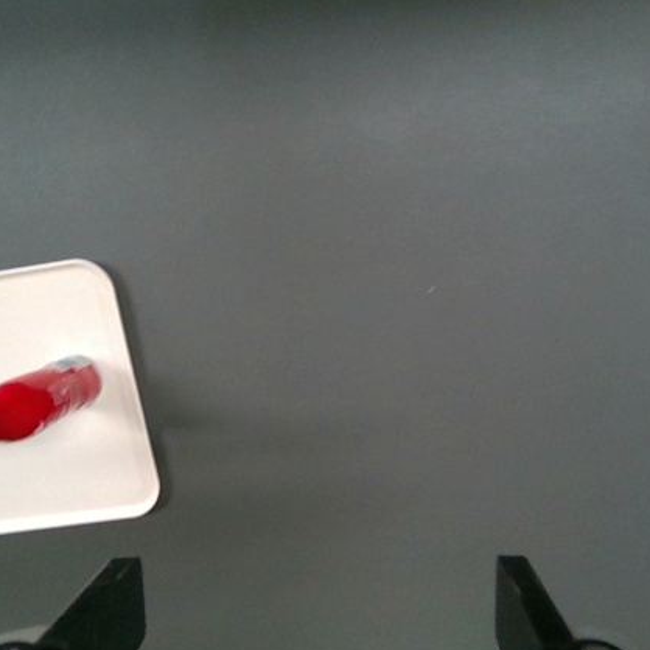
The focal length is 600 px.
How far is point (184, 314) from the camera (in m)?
0.586
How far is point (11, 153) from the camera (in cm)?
56.0
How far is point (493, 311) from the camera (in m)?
0.577
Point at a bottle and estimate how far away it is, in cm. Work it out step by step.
Position in the image: (34, 400)
Opposite edges: (4, 383), (27, 436)
Span in pixels = sqrt((27 - 4)^2 + (436 - 383)^2) = 58 px
True span: about 4.9 cm
Distance = focal length * true span / span in pixels = 600 * 4.9 / 58 = 50.7 cm
